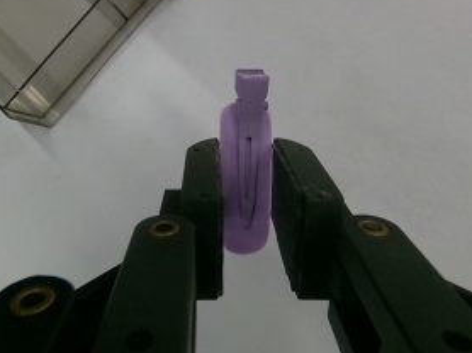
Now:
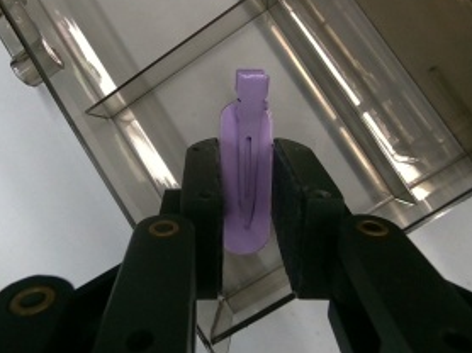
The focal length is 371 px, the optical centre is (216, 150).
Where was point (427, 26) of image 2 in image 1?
out of view
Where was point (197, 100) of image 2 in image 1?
[3, 2]
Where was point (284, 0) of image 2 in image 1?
out of view
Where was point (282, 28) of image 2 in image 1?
out of view
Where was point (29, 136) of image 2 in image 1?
out of view
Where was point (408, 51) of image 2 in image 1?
out of view
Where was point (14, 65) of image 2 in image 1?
out of view
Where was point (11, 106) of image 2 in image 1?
out of view
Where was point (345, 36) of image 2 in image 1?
out of view
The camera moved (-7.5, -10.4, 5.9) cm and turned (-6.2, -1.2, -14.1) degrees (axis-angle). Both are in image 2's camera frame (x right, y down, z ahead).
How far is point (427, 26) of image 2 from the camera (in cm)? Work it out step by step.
In image 1: out of view, so can't triangulate
Depth ~ 11.4 cm
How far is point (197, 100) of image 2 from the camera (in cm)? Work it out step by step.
In image 1: (3, 2)
Lens distortion: small
Without the rotation = (3, 2) rotated by (6.2, 1.2, 14.1) degrees = (50, -95)
Disparity in y = -95 - 100 = -195 px
Pixels from centre = -95 - 150 = -245 px
Depth = (focal length * move down - pixels from centre * move ahead) / disparity = (371 * (-10.4) - (-245) * 5.9) / (-195) = (-3858.4 - (-1445.5)) / (-195) = -2412.9 / (-195) = 12.4 cm
